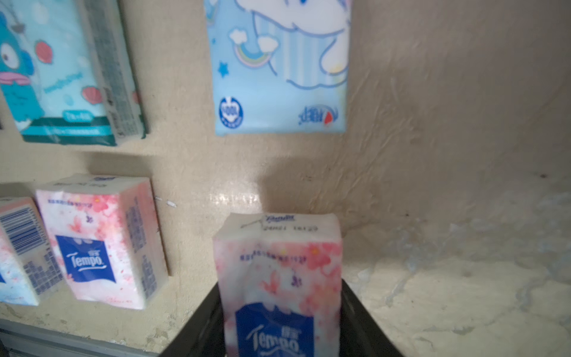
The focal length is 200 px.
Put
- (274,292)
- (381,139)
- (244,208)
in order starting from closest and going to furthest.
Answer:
(274,292) → (381,139) → (244,208)

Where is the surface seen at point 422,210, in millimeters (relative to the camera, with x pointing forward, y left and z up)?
(101, -70, -16)

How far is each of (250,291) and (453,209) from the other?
10.1 cm

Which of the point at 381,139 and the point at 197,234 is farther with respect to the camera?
the point at 197,234

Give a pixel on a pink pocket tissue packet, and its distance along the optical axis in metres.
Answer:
[278, 262], 0.072 metres

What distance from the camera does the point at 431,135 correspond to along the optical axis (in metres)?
0.090

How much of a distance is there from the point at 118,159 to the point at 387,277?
17.9 cm

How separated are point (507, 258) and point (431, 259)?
33 millimetres

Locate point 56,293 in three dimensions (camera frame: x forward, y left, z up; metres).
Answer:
(0.188, 0.212, -0.103)

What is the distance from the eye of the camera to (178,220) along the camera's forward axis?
0.134 m

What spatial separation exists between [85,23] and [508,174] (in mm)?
193

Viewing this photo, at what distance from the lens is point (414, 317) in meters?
0.119

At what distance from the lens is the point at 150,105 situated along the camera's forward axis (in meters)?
0.113

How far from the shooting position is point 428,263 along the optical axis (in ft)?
0.354

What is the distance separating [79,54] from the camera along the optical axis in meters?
0.085

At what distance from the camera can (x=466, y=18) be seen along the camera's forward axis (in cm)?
7.7

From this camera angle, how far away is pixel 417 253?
0.107m
